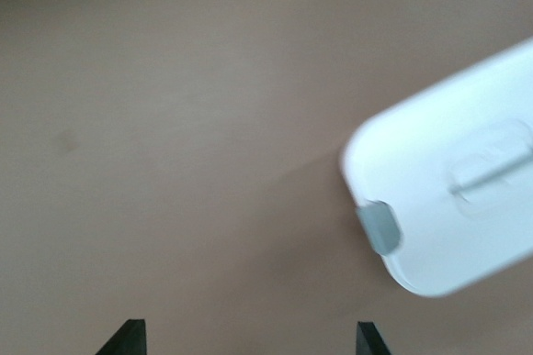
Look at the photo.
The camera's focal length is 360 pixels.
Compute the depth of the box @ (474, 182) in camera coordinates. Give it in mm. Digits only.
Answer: 429
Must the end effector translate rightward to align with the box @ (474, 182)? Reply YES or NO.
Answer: YES
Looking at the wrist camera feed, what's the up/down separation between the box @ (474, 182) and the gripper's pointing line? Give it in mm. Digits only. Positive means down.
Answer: -54
